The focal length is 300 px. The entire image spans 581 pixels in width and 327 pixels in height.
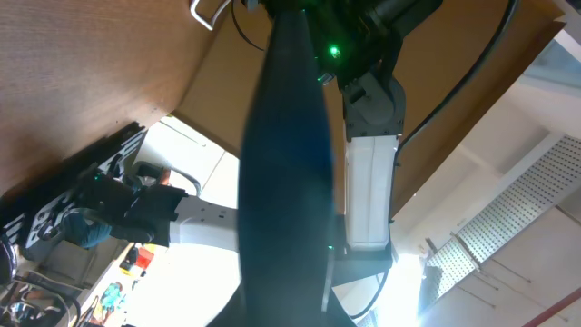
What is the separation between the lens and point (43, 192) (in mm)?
357

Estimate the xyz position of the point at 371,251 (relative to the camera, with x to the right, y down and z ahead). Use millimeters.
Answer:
(112, 121, 407)

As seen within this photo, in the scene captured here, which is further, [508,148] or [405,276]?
[405,276]

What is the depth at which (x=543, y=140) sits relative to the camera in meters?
2.073

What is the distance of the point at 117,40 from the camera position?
0.345 meters

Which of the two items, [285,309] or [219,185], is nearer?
[285,309]

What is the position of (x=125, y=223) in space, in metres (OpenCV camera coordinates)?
(-0.240, 0.087, 0.425)

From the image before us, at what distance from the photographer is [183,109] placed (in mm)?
898

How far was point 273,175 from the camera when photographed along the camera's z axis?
0.201ft

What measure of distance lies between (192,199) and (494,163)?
7.859ft

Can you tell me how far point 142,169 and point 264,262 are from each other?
267.4cm

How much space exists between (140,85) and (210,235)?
280mm

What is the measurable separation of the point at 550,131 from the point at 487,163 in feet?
1.510

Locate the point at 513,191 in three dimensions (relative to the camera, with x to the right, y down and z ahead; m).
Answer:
(1.565, 0.192, 2.052)

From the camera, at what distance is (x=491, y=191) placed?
2211 millimetres

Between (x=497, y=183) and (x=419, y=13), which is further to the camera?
(x=497, y=183)

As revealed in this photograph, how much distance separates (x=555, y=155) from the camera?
1930 mm

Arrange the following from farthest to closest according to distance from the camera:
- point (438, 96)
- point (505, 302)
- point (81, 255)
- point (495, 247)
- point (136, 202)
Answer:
point (505, 302) → point (495, 247) → point (438, 96) → point (81, 255) → point (136, 202)

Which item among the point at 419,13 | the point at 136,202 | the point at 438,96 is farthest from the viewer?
the point at 438,96

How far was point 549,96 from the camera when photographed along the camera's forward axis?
4.920 ft

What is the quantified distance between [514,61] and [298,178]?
105.1 cm

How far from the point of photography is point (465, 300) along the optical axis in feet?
6.886

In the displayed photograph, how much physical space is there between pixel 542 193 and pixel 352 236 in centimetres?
213.2
